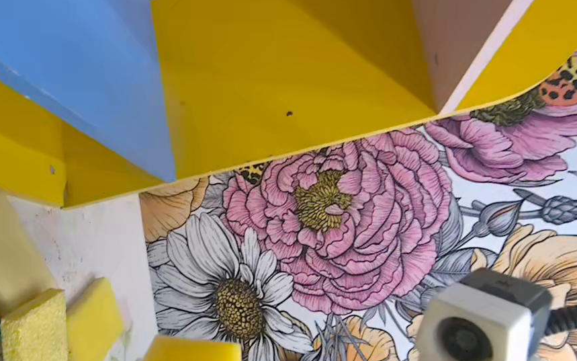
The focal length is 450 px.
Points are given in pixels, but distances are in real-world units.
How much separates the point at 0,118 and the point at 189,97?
0.20 meters

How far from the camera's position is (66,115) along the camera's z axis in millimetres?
271

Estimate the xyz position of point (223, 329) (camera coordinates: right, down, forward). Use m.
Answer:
(-0.118, 0.247, 0.785)

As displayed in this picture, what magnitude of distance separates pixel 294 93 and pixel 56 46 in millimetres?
260

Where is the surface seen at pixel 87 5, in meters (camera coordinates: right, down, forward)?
(-0.151, -0.123, 0.329)

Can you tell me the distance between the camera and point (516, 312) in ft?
0.64

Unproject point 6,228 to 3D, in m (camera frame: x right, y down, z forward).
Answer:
(-0.243, 0.036, 0.346)

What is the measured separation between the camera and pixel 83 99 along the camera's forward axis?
28.9 centimetres

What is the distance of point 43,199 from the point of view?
16.84 inches

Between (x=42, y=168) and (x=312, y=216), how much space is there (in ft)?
1.56

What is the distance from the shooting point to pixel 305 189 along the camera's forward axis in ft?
2.67

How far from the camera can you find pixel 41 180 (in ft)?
1.43

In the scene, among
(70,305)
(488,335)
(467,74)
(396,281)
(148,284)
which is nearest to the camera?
(488,335)

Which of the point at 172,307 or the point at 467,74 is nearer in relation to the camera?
the point at 467,74

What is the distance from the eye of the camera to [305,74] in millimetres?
484

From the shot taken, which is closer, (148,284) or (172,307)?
(148,284)

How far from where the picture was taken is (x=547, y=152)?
801mm

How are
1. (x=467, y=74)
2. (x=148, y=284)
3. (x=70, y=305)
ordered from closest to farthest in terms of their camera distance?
(x=467, y=74) < (x=70, y=305) < (x=148, y=284)

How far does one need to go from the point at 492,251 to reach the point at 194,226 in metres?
0.47

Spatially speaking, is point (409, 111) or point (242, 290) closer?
point (409, 111)

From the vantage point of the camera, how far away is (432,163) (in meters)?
0.81

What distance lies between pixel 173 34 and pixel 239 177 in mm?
352

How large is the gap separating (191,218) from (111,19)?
48.2 cm
